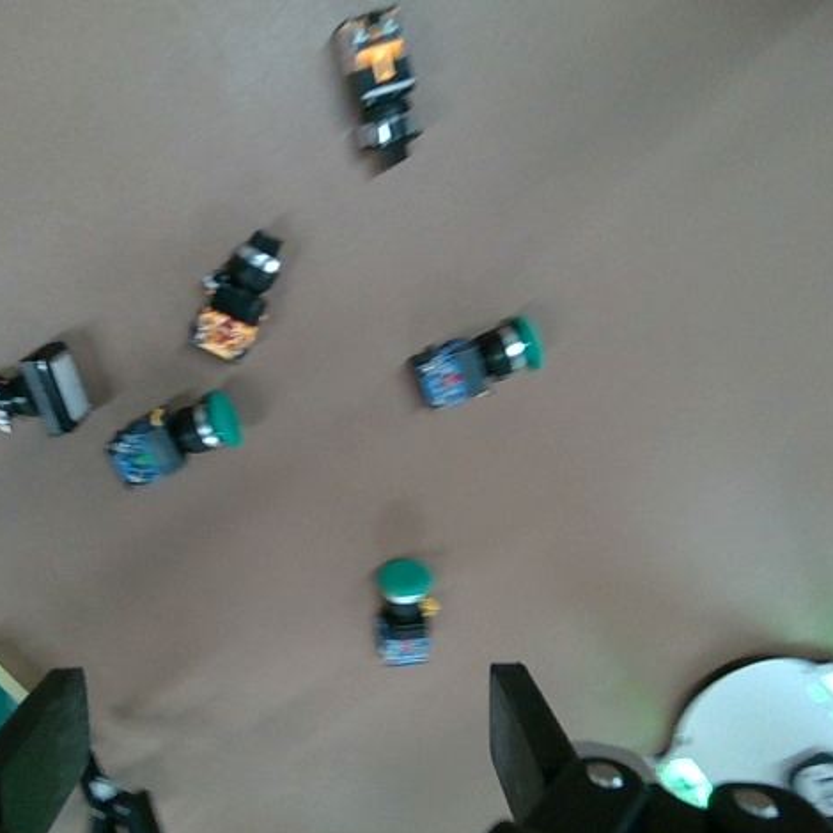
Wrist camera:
Lining my fingers up with the green push buttons at 472,365 takes a sideways move of 4.0 inches right.
To point right at the green push buttons at 472,365, the image-frame shift for the gripper is up.
Seen from the camera, the green push buttons at 472,365 lies at a depth of 17.1 inches.
